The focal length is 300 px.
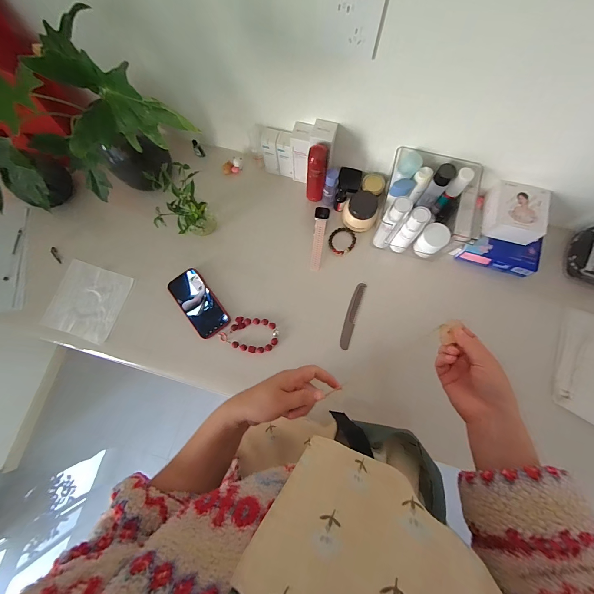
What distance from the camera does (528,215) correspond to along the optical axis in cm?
61.3

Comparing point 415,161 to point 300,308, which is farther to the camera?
point 300,308

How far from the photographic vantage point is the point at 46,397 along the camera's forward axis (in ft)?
4.49

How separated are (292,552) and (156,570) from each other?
0.11 m

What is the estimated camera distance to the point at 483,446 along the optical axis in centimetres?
35.6

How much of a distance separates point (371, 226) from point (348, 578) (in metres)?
0.65

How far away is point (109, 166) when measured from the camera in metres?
0.68

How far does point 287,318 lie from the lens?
0.72 metres

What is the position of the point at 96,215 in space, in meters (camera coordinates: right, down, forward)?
(-0.525, -0.214, 0.773)

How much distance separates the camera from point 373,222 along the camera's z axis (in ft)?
2.37

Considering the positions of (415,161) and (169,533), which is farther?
(415,161)

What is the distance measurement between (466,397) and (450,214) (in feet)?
1.52

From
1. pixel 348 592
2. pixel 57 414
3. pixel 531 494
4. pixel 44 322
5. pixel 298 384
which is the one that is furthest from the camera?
pixel 57 414

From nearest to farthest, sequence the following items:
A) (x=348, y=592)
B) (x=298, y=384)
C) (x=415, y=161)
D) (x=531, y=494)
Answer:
(x=348, y=592) → (x=531, y=494) → (x=298, y=384) → (x=415, y=161)

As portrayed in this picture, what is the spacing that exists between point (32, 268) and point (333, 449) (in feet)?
2.80

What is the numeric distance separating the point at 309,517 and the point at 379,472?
114 mm

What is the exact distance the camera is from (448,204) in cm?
68.3

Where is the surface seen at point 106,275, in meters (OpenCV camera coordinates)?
(-0.469, -0.052, 0.726)

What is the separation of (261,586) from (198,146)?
0.85 metres

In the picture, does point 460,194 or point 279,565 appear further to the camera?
point 460,194

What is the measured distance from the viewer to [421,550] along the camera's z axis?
0.23m

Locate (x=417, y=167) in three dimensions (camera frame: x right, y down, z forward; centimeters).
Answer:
(24.9, -26.8, 61.3)

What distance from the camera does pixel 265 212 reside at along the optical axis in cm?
77.3
